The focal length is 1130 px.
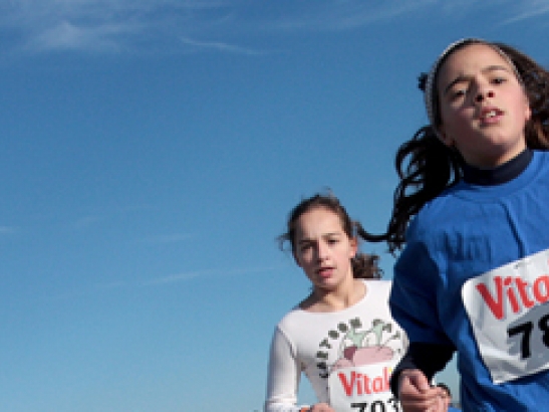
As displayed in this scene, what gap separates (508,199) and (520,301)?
296mm

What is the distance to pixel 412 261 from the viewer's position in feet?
10.9

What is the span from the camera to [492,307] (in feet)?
9.97

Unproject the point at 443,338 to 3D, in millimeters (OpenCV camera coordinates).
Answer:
(506, 399, 3366)

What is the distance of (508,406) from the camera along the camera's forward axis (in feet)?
9.88

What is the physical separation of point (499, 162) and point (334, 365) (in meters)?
2.76

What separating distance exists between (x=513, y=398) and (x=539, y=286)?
313 mm

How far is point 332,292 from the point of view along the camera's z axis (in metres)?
6.20

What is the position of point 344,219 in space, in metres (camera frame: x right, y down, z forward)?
(0.41, 0.08, 6.57)

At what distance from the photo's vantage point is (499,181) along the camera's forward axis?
3180mm

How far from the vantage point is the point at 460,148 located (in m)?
3.34

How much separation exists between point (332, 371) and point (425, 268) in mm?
2600

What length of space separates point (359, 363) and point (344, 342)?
166 mm

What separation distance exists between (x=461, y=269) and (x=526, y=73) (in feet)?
3.19

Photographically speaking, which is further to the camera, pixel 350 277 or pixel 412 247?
pixel 350 277

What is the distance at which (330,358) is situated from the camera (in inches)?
230

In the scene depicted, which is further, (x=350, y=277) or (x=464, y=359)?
(x=350, y=277)

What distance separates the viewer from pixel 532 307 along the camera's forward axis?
9.77 feet

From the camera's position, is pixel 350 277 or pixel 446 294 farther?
pixel 350 277

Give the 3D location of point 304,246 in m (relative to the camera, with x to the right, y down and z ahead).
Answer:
(0.17, 0.23, 6.31)

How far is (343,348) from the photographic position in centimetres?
586
